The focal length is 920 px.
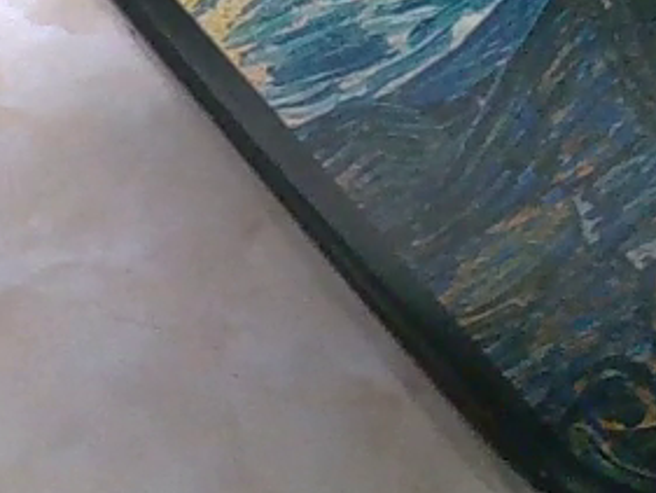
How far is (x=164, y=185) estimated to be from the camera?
0.190m

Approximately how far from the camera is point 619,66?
0.317 ft

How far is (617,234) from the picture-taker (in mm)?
93

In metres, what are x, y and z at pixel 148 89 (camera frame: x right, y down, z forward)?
(-0.039, -0.034, 0.197)

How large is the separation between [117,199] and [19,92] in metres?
0.037

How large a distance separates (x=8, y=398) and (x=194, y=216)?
54 millimetres

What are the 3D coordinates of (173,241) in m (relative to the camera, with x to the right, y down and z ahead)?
(-0.032, -0.001, 0.187)

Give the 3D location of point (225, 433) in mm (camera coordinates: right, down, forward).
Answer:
(-20, 36, 175)

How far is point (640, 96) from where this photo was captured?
0.096 metres

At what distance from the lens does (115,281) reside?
0.186 metres

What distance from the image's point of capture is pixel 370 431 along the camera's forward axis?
173 mm

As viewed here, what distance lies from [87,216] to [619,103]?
0.408 feet

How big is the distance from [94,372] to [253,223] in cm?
4.4

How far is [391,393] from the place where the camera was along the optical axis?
0.174 m

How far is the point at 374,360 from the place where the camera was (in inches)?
6.93

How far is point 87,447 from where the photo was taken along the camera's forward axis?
178 mm

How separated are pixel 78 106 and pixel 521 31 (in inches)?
4.91
